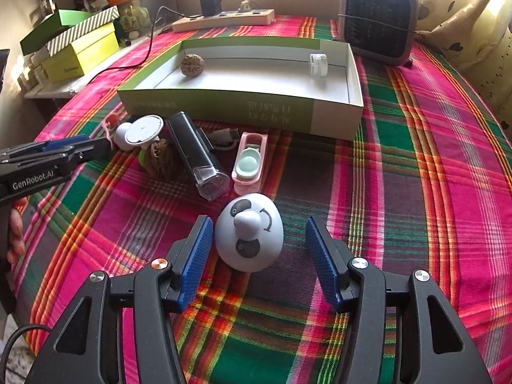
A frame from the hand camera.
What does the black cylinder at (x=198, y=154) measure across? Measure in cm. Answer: Roughly 2.1 cm.
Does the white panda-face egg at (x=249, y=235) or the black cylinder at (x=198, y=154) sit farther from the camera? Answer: The black cylinder is the farther one.
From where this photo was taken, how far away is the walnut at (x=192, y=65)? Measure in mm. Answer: I'd say 247 mm.
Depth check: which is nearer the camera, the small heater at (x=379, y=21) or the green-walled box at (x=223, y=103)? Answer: The closer one is the green-walled box.
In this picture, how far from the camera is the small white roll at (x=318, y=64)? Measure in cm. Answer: It's about 22.0 cm away.
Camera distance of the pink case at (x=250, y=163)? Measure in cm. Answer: 13.5 cm.
